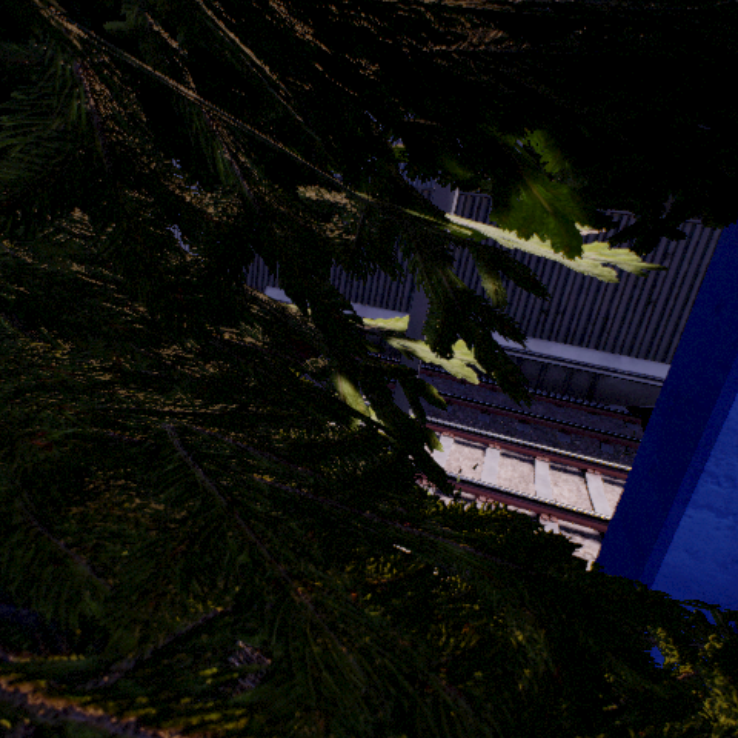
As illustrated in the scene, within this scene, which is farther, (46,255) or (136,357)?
(46,255)

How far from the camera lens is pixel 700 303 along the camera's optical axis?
3316 mm

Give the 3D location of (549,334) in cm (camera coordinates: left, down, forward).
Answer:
(-340, -60, 974)

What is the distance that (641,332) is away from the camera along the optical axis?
930 centimetres

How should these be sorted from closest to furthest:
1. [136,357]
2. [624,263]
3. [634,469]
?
[136,357], [624,263], [634,469]

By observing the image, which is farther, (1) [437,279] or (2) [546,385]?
(2) [546,385]

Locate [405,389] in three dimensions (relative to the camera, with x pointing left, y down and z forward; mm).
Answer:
(-235, 156, 3379)

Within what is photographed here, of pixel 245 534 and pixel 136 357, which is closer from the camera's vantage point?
pixel 245 534

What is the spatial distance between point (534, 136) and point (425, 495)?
1526 millimetres

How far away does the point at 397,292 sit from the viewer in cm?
1040

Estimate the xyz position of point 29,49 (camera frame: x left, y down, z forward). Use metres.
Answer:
(1.02, -0.94, 1.50)

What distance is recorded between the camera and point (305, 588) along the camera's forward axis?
633 millimetres

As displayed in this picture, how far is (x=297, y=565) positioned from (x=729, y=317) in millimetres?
3013

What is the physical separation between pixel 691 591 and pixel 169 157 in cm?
517

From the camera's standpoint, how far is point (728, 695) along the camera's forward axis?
2.28ft

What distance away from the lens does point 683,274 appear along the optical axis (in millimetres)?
8986

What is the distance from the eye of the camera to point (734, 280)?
2.92 meters

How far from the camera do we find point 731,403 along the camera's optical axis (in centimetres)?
262

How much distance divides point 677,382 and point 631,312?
6.66 m

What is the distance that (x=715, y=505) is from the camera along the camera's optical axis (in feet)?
8.89

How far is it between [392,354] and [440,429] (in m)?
2.54

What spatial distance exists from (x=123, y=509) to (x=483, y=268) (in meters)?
1.95

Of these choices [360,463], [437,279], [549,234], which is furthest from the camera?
[549,234]
